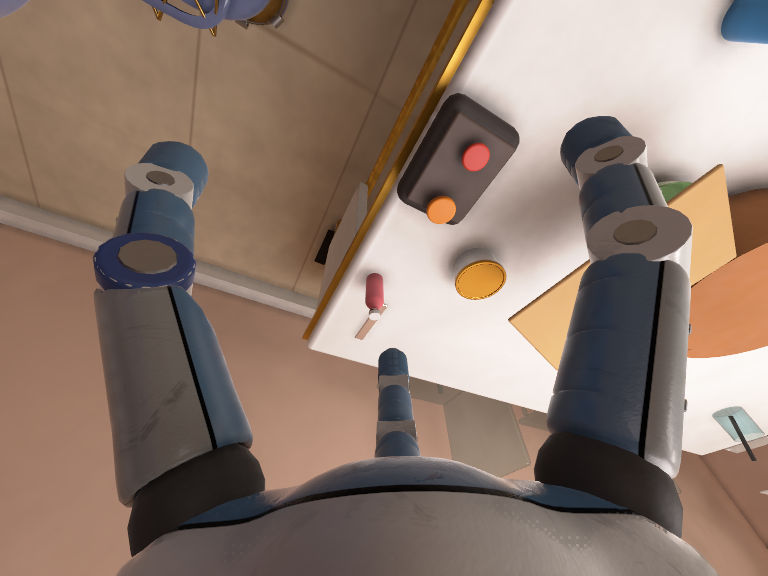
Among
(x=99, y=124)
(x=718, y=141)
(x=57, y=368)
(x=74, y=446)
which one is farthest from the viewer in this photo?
(x=99, y=124)

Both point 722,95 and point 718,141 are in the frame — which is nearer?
point 722,95

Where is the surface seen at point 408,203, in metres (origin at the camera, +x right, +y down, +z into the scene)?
(0.047, -0.161, 0.571)

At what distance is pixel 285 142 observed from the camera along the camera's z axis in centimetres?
123.3

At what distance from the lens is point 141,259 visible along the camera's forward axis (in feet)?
0.212

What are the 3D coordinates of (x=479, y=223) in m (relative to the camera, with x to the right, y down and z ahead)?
(0.212, -0.143, 0.664)

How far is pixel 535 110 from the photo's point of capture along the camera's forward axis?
1.698 feet

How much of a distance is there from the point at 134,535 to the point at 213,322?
1685 mm

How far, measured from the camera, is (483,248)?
707mm

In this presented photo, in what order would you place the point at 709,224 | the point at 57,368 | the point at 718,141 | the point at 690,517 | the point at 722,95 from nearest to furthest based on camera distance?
the point at 709,224
the point at 722,95
the point at 718,141
the point at 57,368
the point at 690,517

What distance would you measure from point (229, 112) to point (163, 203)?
1.370 meters

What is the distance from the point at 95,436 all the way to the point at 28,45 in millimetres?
1344

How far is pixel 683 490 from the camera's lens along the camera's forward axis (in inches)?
95.06

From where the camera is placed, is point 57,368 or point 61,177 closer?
point 57,368

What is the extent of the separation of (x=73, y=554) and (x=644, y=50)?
5.709ft

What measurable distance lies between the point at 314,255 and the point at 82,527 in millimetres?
1257

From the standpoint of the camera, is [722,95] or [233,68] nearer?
[722,95]

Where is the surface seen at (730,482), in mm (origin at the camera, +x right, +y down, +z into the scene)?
(3107, 1744, 2689)

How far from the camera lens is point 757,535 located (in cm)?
247.1

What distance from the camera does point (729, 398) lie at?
4.080 feet

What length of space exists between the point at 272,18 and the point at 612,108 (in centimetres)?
92.6

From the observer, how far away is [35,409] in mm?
1003

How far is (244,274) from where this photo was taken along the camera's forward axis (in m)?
1.696
